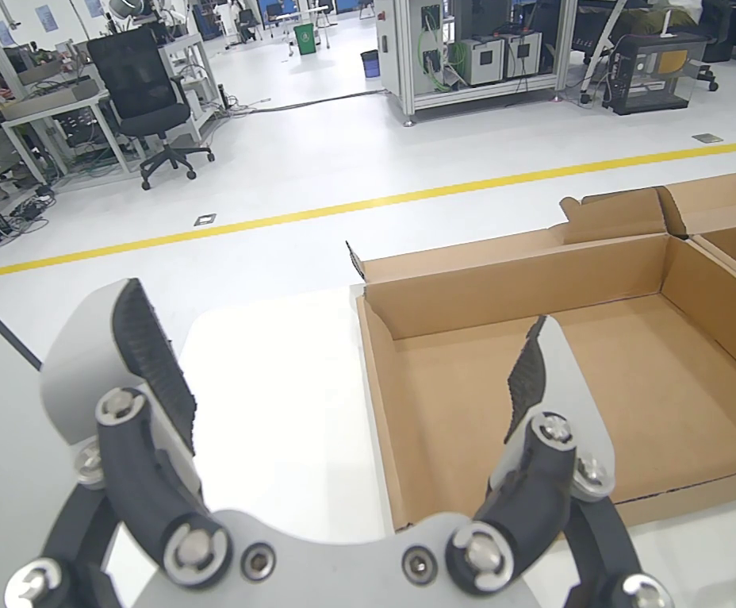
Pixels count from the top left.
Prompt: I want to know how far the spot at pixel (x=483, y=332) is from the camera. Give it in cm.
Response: About 40.4 centimeters from the camera.

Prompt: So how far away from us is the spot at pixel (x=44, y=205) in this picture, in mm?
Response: Approximately 2949 millimeters.

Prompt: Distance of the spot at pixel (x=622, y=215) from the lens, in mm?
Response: Its depth is about 426 millimeters.

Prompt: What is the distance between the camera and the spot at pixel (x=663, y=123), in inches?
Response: Roughly 97.3 inches.

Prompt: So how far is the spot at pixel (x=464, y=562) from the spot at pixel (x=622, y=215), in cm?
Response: That's roughly 47.2 centimeters.

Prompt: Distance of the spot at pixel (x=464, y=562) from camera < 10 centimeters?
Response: yes

